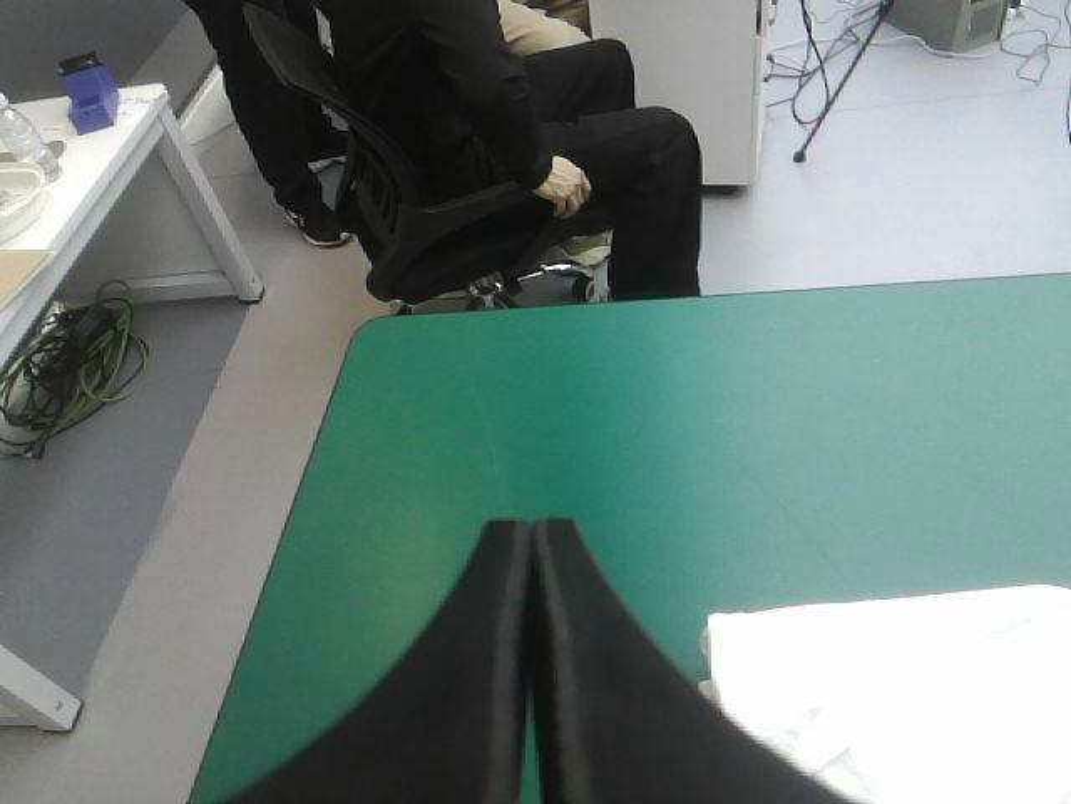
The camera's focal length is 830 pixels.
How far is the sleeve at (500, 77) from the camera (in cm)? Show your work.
True size: about 10.7 cm
Opposite edges: (463, 99), (522, 65)
Size in pixels = sqrt((522 - 463)^2 + (99 - 65)^2) = 68 px
Distance = focal length * true size / size in pixels = 830 * 10.7 / 68 = 130.6 cm
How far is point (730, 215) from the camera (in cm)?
227.4
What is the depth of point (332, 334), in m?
2.135
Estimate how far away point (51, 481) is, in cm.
195.1
